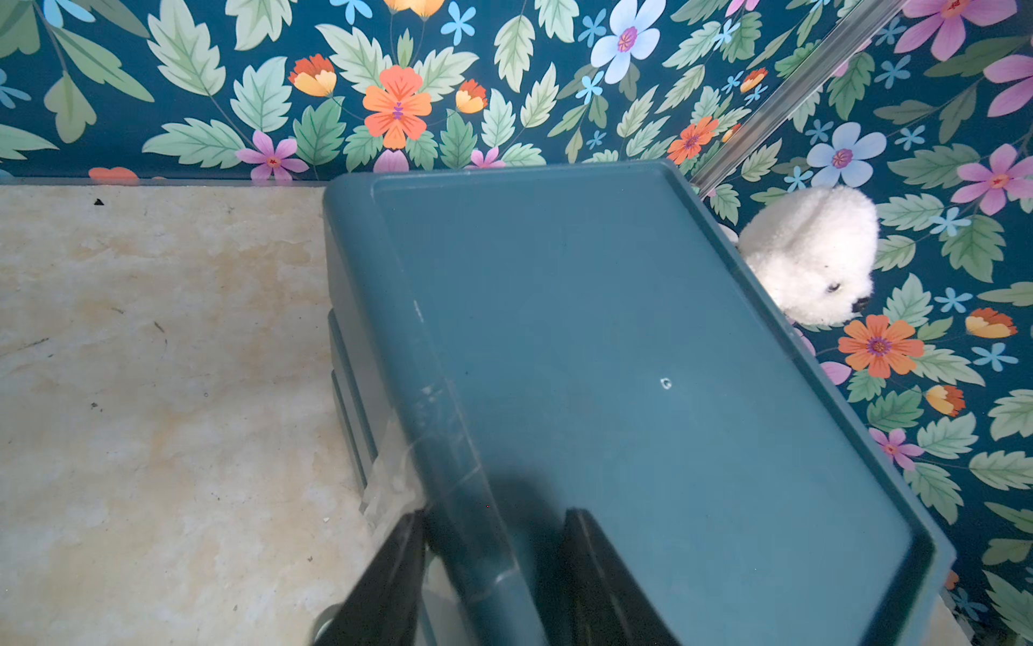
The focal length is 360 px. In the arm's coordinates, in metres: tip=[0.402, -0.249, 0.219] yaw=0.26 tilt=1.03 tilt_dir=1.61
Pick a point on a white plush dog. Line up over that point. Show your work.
White plush dog: pixel (808, 243)
Where the gripper would land: (500, 529)
Error right in the picture ≈ 0.316 m
Error up in the picture ≈ 0.223 m
Picture right, in the arm's axes = (cos(yaw), sin(yaw)) = (cos(0.26), sin(0.26)) = (0.966, 0.257)
Picture up, in the arm's axes = (-sin(yaw), cos(yaw)) = (-0.257, 0.966)
Move = error right × picture right + error up × picture up = 0.316 × (0.966, 0.257) + 0.223 × (-0.257, 0.966) = (0.248, 0.297) m
New position = tip + move = (0.402, -0.249) + (0.248, 0.297) = (0.650, 0.048) m
Length of the move = √(0.248² + 0.297²) = 0.387 m
Lined up before moving (within 0.02 m)? 0.387 ≥ 0.02, so no
